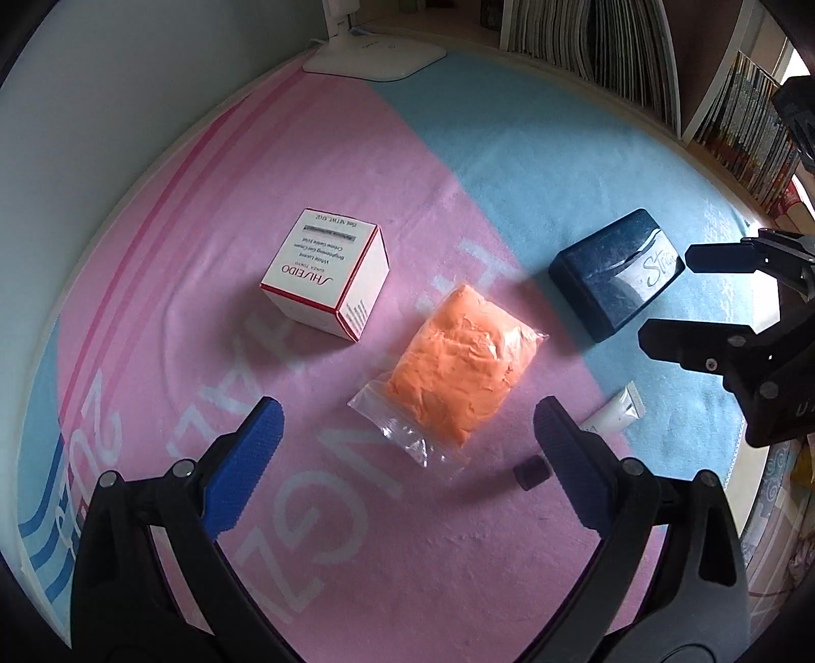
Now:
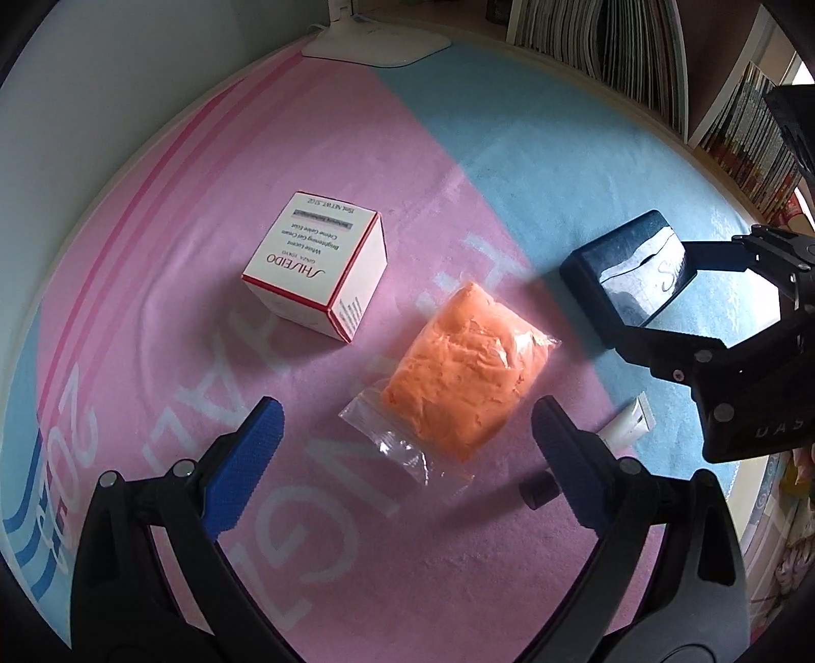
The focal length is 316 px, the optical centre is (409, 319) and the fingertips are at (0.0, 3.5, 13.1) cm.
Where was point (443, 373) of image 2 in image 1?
[439, 365]
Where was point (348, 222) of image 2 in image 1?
[352, 235]
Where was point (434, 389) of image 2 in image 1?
[431, 380]
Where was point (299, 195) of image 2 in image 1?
[308, 212]
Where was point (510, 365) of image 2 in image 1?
[499, 357]
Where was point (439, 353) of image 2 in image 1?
[435, 348]
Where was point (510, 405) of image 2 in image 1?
[501, 393]
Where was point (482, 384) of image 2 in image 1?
[474, 374]
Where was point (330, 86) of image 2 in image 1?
[331, 102]
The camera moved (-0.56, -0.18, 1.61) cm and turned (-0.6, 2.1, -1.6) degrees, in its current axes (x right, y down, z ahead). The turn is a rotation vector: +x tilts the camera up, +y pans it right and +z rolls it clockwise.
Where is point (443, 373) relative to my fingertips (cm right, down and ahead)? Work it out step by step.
Same point in image 1: (439, 365)
Lens distortion: small
Corrected for the turn = (439, 365) rotated by (0.6, -2.1, 1.6) degrees = (426, 362)
Shift in x = 426 - 443 = -17 px
Pixels from centre = 426 - 409 = 17 px
Depth = (focal length * move right - pixels from centre * move ahead) / shift = (316 * (-0.56) - 17 * 1.61) / (-17) = (-176.96 - 27.37) / (-17) = -204.33 / (-17) = 12.0 cm
Right of the camera = (x - centre x) * depth / focal length = (443 - 409) * 12.0 / 316 = 1.3 cm
Down from the camera = (y - centre y) * depth / focal length = (373 - 319) * 12.0 / 316 = 2.1 cm
From the fingertips = (right, down, depth) - fingertips = (1.3, 2.1, 12.0) - (0.0, 3.5, 13.1) = (1.3, -1.4, -1.1) cm
Between the fingers? maybe
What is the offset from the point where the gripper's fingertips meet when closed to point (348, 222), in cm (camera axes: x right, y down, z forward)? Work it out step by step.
Same point in image 1: (352, 235)
Lens distortion: small
Corrected for the turn = (352, 235) rotated by (0.6, -2.1, 1.6) degrees = (342, 229)
Shift in y = 229 - 222 = 7 px, too small to triangulate
Estimated depth ≈ 11.2 cm
Right of the camera ≈ -2.2 cm
Down from the camera ≈ -3.6 cm
From the fingertips = (right, down, depth) - fingertips = (-2.2, -3.6, 11.2) - (0.0, 3.5, 13.1) = (-2.2, -7.1, -1.9) cm
Between the fingers? no
